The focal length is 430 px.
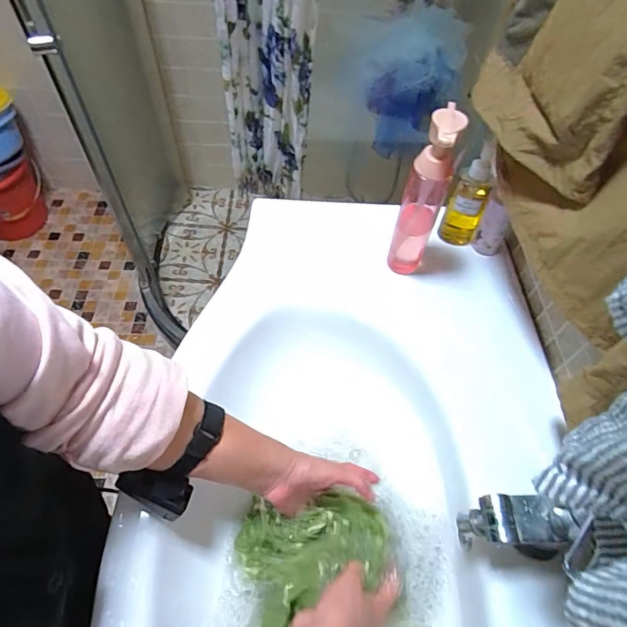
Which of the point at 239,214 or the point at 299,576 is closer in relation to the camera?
the point at 299,576

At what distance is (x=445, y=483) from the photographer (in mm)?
556

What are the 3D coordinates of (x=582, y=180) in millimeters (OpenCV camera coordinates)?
(250, -123, 399)

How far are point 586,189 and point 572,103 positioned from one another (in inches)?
3.10

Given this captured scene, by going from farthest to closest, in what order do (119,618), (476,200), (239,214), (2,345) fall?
1. (239,214)
2. (476,200)
3. (119,618)
4. (2,345)

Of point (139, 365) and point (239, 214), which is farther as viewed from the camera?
point (239, 214)

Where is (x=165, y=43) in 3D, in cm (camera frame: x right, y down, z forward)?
(-55.7, -101.4, 161.5)

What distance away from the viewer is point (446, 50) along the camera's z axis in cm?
72.3

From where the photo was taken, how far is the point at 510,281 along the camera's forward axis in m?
0.660

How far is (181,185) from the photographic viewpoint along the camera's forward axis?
204.9 centimetres

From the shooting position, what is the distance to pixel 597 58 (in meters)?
0.356

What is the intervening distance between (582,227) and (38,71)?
7.069ft

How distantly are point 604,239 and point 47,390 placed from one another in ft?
1.483

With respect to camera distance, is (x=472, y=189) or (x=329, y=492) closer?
(x=329, y=492)

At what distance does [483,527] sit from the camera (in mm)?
394

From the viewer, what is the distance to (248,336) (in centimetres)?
60.6

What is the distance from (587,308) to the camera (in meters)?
0.428

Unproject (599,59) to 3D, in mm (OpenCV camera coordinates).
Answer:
(235, -209, 353)

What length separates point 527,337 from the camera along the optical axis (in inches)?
24.23

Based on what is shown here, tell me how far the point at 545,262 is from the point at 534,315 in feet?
0.608

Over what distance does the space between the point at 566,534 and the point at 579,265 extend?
9.63 inches

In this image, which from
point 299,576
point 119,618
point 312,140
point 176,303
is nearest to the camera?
point 119,618

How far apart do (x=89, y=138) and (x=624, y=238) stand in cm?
115.3
